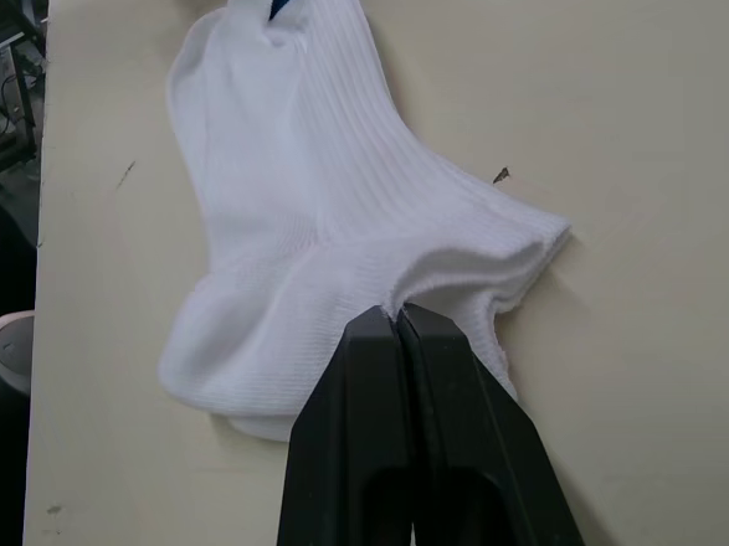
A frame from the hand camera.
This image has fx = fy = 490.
How do the surface at (580, 427) and the surface at (170, 10) compare, which is closer to the camera? Return JSON.
=> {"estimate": "surface at (580, 427)"}
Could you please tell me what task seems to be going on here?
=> Gripping or handling white socks
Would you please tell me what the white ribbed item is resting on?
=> The white ribbed item is on a cream-coloured tabletop.
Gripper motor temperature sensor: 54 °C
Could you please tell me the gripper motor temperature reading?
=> 54 °C
Estimate depth: the white fabric at pixel (329, 222). (in millimeters) No need to be exact. Return JSON.
=> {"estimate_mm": 140}
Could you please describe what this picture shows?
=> A black gripper is at the opening of white ribbed socks lying on a cream-coloured tabletop.
From the camera, how far is the surface at (85, 204), in millimeters? No need to be exact. Return JSON.
=> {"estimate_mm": 194}
